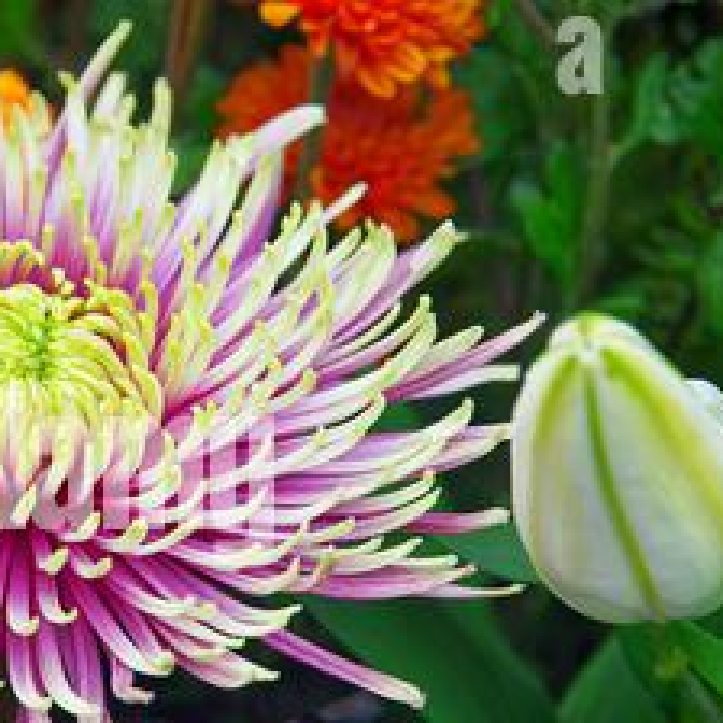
The purple and yellow chrysanthemum @ x=17, y=411 sits 19 inches from the camera.
Looking through the camera, the white lily bud @ x=627, y=479 is about 17 inches away.
Depth-wise, of the point at x=718, y=98 and the point at x=69, y=553, the nearer is the point at x=69, y=553.
